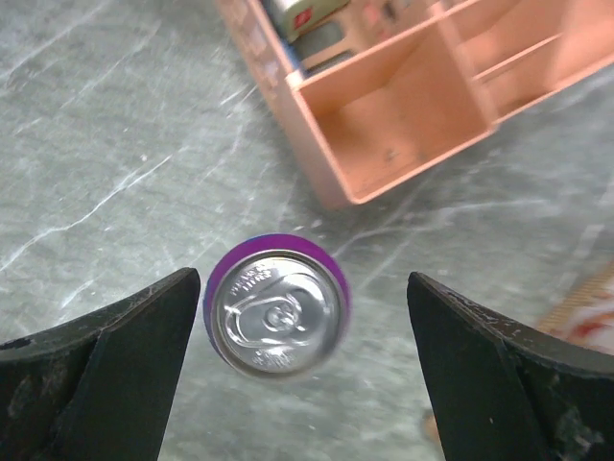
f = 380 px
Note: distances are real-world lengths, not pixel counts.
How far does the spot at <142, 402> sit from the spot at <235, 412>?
About 184 mm.

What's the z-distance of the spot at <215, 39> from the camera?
About 257 mm.

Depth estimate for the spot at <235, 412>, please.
About 262 mm.

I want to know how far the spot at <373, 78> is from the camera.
About 231 mm.

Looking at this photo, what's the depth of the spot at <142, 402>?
About 98 mm.

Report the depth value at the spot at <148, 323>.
About 100 mm.

